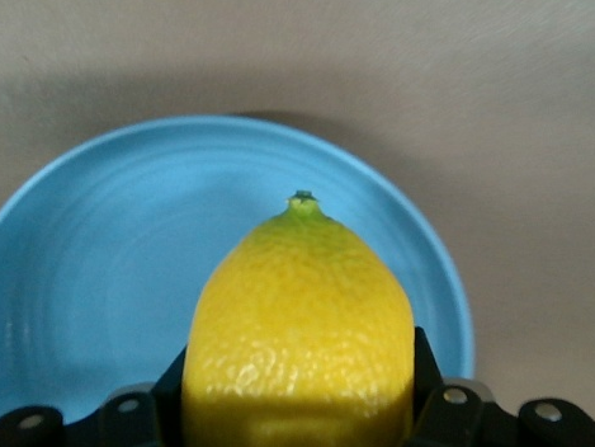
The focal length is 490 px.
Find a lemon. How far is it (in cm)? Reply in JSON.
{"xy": [301, 367], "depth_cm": 10.2}
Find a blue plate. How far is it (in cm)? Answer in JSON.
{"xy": [89, 269], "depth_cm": 20.0}
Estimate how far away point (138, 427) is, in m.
0.100
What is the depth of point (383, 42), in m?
0.196
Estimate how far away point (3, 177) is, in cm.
20.3
